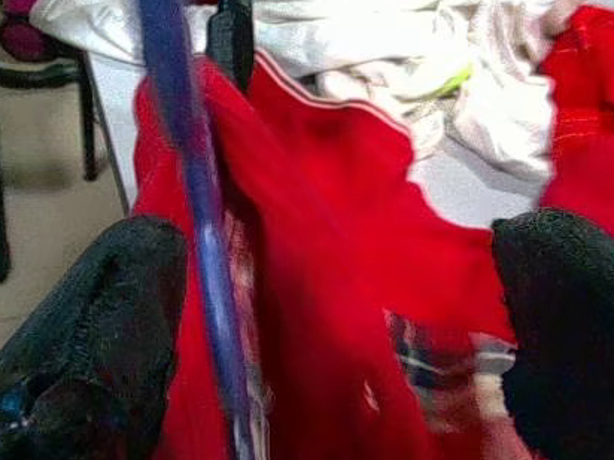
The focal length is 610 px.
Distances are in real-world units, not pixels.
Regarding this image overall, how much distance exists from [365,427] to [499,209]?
22.0 cm

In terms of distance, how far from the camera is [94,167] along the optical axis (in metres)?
1.117

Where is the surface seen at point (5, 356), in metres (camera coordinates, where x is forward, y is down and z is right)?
(0.066, 0.014, -0.033)

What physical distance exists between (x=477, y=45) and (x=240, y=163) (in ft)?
0.972

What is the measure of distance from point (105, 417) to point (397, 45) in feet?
1.179

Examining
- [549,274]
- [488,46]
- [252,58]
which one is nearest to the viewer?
[549,274]

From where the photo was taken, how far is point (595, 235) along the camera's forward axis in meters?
0.083

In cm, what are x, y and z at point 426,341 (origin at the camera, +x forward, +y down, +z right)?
(27.5, 5.0, 5.4)

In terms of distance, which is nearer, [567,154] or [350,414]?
[350,414]

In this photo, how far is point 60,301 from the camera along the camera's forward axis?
72 mm

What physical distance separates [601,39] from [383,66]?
145 mm

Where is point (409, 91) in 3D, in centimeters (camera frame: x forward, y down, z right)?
(38.4, -9.0, 6.6)

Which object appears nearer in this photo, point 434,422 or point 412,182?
point 434,422

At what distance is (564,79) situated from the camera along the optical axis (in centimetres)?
39.5

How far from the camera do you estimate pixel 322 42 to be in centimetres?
38.4

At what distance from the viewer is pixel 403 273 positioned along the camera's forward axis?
0.304 metres

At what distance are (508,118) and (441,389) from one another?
0.206m

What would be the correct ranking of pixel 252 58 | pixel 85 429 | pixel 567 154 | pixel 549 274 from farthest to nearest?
1. pixel 567 154
2. pixel 252 58
3. pixel 549 274
4. pixel 85 429

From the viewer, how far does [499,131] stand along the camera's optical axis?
0.385 meters

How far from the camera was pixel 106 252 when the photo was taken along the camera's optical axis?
0.269ft

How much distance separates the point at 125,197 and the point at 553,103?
281 mm

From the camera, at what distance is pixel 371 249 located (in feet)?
1.023

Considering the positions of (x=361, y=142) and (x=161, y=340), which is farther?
(x=361, y=142)
